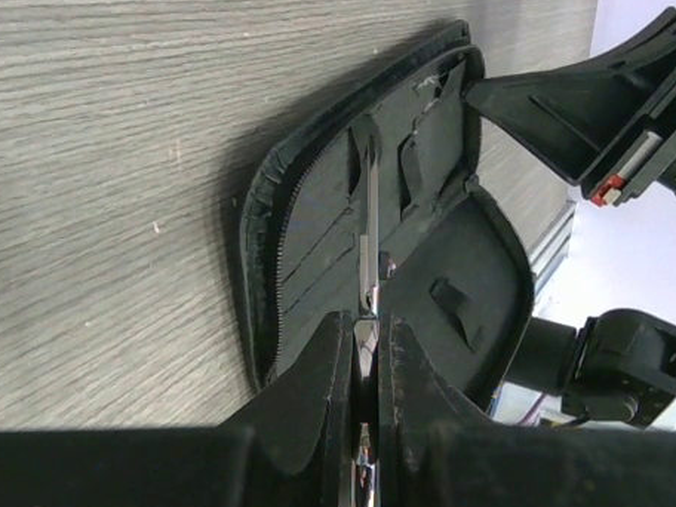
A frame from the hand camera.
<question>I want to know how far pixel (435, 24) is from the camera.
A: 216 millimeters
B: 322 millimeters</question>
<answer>B</answer>
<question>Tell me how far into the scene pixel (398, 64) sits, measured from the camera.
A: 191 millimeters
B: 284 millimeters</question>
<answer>B</answer>
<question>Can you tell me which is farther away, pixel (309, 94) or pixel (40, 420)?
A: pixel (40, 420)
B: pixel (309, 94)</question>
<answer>B</answer>
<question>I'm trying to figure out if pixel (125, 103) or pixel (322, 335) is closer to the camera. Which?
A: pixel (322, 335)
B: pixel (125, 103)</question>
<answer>A</answer>
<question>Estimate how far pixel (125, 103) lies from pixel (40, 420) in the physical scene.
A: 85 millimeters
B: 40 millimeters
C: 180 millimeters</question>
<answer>A</answer>
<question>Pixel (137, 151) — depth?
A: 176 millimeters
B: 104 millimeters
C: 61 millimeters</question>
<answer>A</answer>
